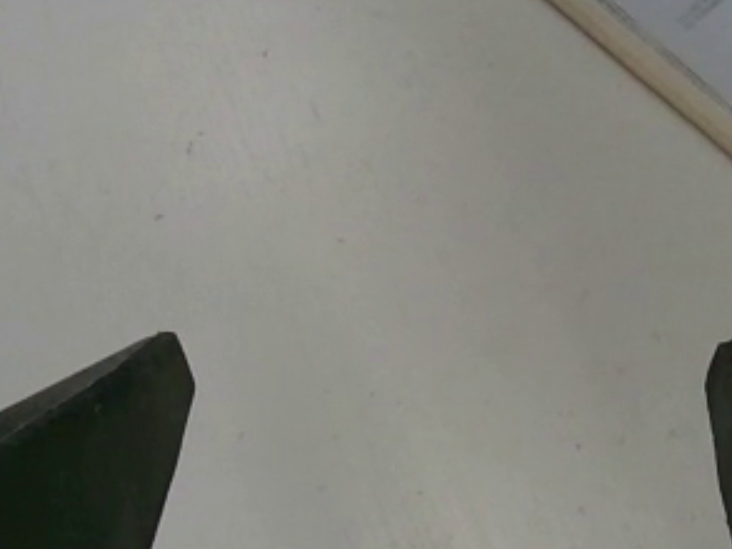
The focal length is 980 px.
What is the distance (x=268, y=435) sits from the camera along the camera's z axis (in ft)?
1.192

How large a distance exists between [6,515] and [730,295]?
34.6 centimetres

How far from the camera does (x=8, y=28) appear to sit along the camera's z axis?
1.425 ft

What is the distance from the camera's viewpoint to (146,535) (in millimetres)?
140

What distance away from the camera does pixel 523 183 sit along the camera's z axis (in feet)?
1.349

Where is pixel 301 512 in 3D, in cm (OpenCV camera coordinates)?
(-2.2, 8.4, 35.1)

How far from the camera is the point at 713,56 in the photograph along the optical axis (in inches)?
17.26

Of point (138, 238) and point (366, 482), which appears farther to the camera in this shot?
point (138, 238)

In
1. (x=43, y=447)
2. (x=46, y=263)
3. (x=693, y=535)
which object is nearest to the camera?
(x=43, y=447)

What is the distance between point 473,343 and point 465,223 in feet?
0.172

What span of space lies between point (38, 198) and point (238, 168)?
78 millimetres

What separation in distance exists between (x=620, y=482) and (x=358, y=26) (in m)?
0.229

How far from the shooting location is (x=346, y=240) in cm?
39.7

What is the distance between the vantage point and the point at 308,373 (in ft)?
1.225

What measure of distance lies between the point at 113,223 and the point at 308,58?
0.111 meters

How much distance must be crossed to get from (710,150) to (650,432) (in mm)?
136

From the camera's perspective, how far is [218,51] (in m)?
0.434

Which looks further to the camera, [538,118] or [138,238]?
[538,118]

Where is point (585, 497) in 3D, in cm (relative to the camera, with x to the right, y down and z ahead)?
(8.1, 8.3, 35.6)

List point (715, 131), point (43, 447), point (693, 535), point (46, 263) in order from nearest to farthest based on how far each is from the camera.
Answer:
point (43, 447)
point (693, 535)
point (46, 263)
point (715, 131)

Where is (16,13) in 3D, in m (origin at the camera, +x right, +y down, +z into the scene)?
(-0.149, -0.112, 0.438)

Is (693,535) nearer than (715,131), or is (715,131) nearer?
(693,535)

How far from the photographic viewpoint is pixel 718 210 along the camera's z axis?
0.408m
